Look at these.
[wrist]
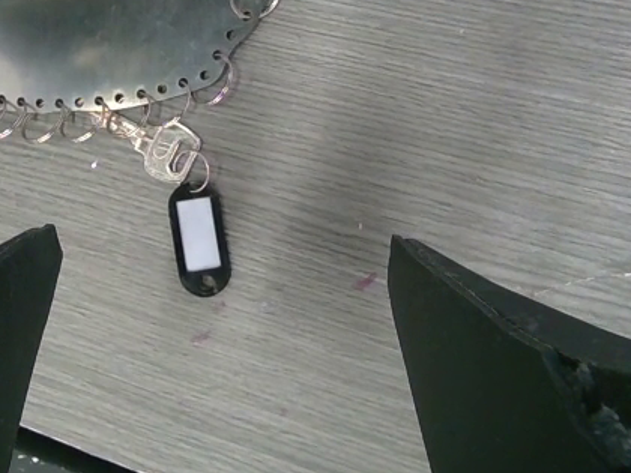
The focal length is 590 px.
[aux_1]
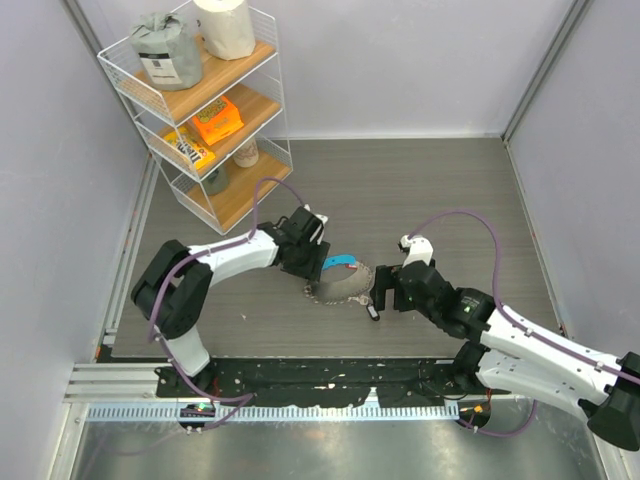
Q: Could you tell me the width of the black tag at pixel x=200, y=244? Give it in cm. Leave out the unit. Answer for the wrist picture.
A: 2.1
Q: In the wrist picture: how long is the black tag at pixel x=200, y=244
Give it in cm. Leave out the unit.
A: 4.7
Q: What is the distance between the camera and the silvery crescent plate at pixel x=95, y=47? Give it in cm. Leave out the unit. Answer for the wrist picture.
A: 25.3
